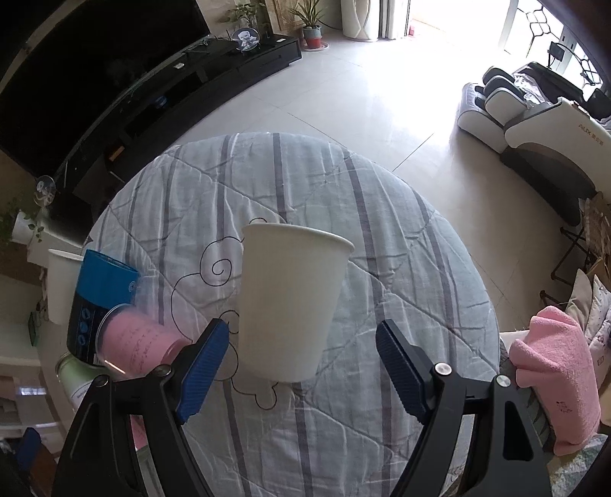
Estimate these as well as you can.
Query: If this photo is mirrored horizontally, which side of the pink plastic cup located at (132,344) will the white paper cup located at (293,268) be on, left or right?
Result: left
Query: If a bug swapped left and right in a detector, which object would it wrongly call the right one, the white paper cup located at (293,268) or the pink plastic cup located at (132,344)?
Result: the pink plastic cup
